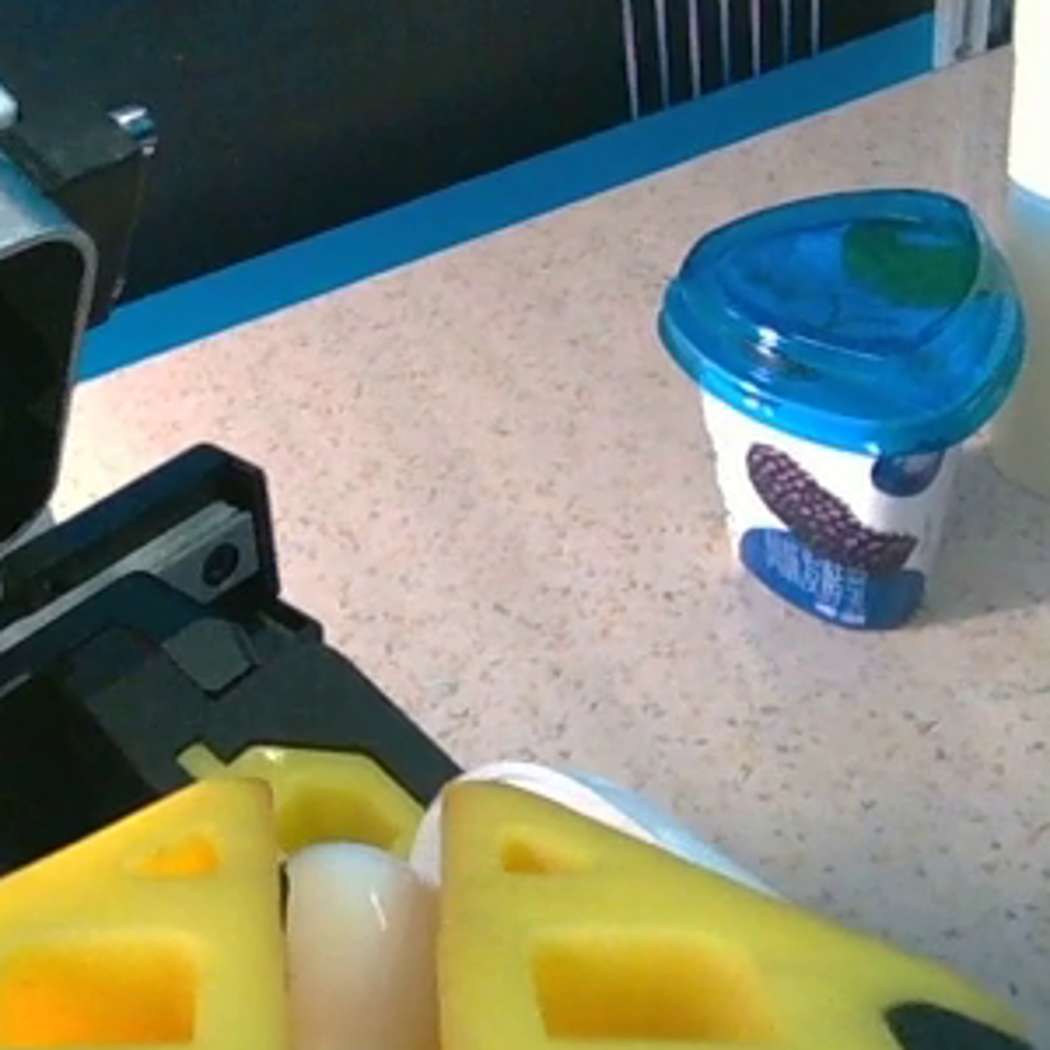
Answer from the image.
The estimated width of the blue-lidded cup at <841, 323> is 0.089 m.
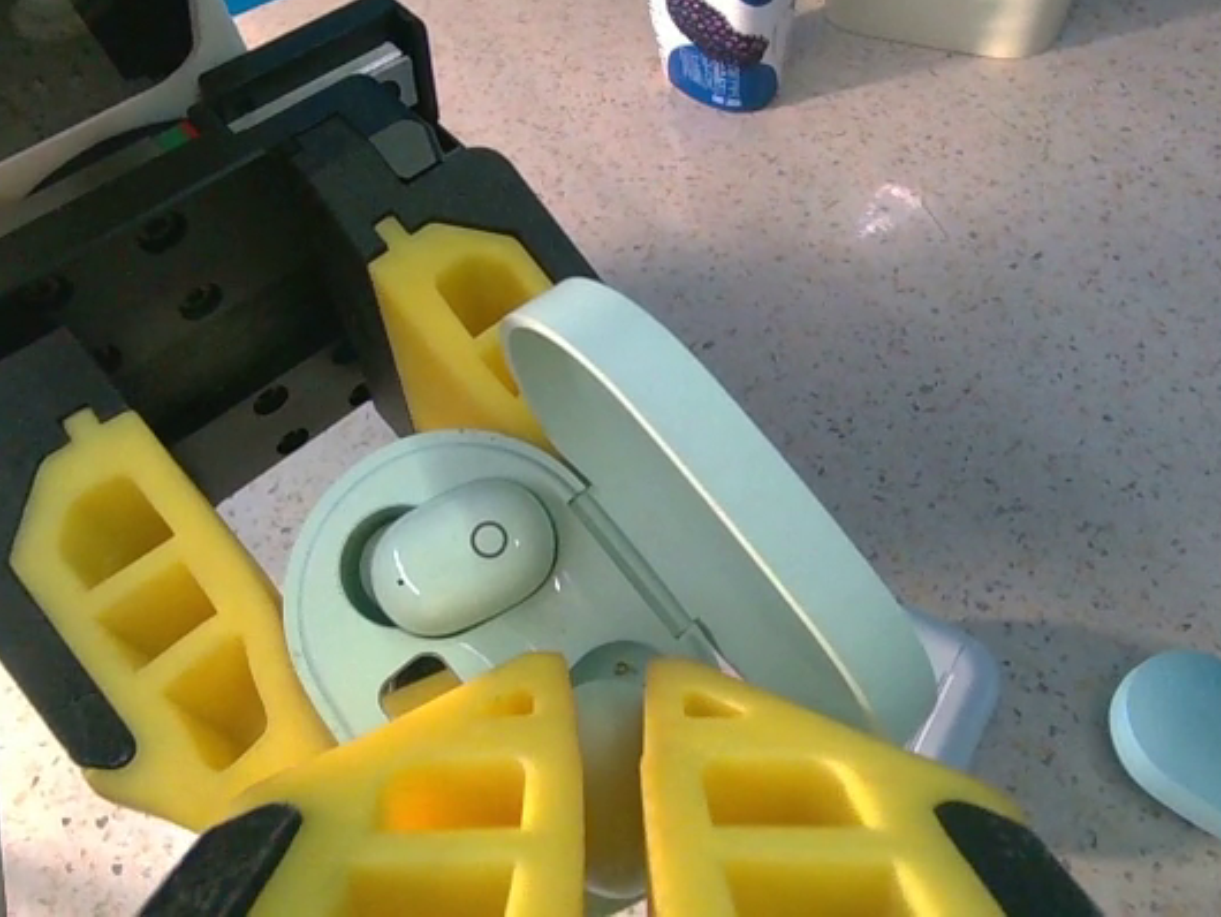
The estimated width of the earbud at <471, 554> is 0.015 m.
